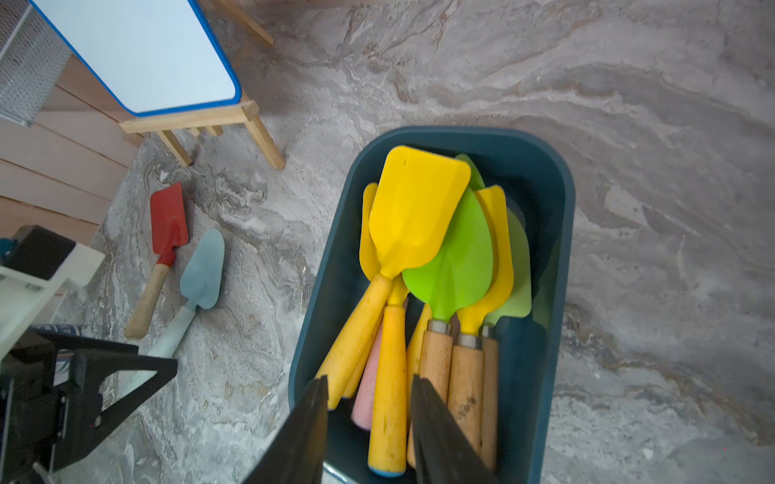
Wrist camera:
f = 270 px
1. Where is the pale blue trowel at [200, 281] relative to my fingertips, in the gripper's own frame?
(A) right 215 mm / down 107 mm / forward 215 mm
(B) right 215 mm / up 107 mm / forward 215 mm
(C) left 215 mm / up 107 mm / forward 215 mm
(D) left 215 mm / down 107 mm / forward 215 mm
D
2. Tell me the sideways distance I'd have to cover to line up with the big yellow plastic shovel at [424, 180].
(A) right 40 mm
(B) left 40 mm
A
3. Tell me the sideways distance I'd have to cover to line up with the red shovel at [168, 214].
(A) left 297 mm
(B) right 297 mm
A
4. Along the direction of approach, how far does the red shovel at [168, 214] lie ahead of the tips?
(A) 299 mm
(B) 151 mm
A
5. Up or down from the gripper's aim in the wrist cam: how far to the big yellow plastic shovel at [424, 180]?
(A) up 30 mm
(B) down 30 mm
A
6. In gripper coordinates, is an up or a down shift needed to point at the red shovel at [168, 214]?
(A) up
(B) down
B
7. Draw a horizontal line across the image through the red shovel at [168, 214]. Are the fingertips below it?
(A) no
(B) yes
B
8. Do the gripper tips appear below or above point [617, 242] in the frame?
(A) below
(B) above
A
